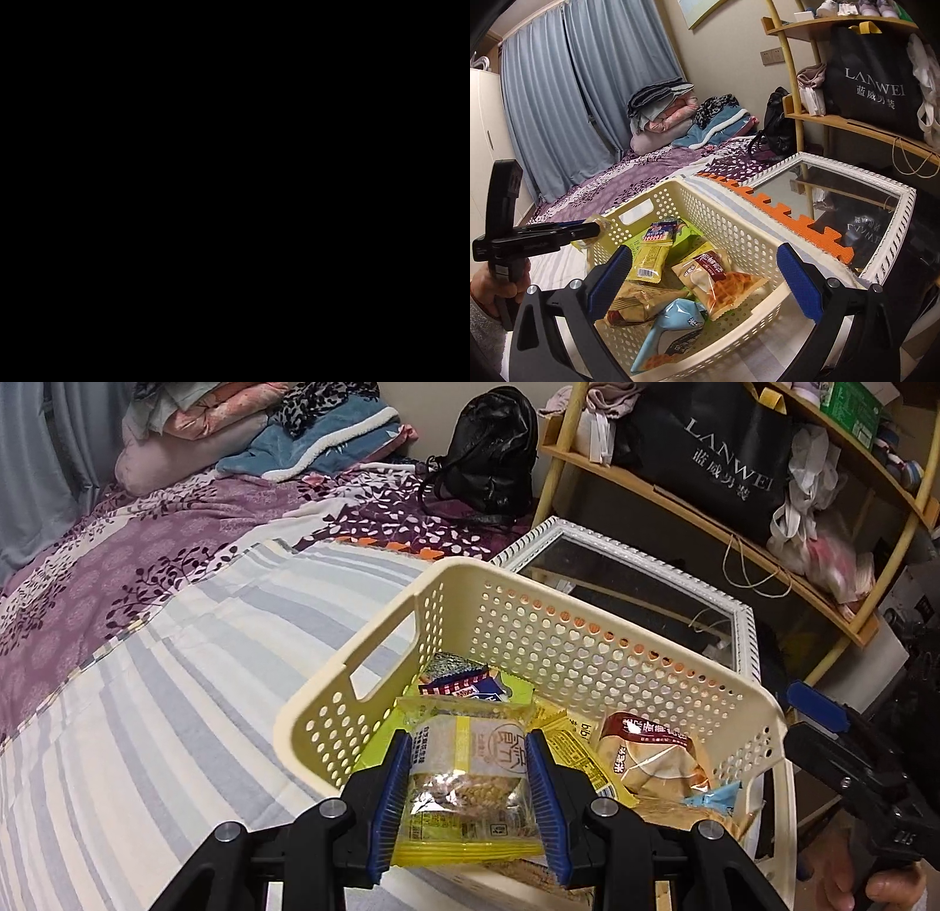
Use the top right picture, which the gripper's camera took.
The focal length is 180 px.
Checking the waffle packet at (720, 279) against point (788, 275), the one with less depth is point (788, 275).
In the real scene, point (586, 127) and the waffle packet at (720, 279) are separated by 164 centimeters, point to point.
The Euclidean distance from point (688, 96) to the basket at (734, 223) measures 136 centimeters.
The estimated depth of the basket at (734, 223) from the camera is 20 centimeters.
